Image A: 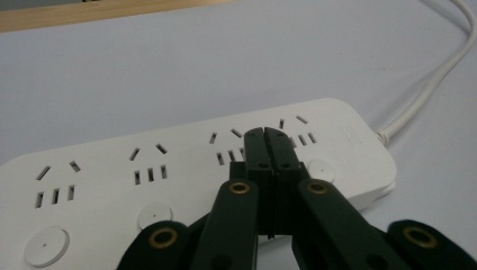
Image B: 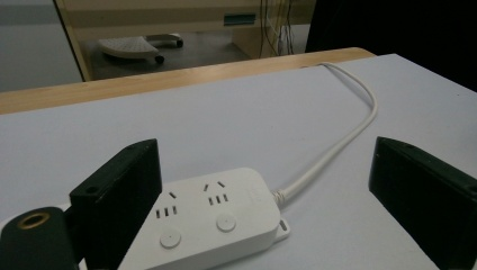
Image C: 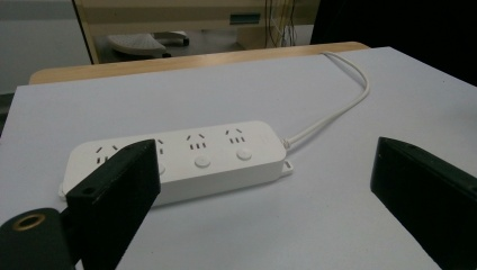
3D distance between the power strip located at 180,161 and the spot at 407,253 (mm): 220
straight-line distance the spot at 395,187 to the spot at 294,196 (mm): 172
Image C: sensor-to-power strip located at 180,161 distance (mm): 228
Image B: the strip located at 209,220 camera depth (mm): 189
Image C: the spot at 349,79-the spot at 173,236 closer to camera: spot at 173,236
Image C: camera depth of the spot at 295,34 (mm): 1677
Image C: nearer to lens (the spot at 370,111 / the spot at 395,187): spot at 395,187
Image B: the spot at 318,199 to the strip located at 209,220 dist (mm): 121
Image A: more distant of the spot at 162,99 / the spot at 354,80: spot at 354,80
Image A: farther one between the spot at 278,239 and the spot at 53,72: spot at 53,72
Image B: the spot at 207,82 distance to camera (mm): 437
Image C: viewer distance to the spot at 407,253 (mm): 214
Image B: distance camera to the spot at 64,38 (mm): 1100
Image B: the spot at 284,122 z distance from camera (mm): 343
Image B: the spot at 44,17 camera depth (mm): 1027
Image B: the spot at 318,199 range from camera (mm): 250
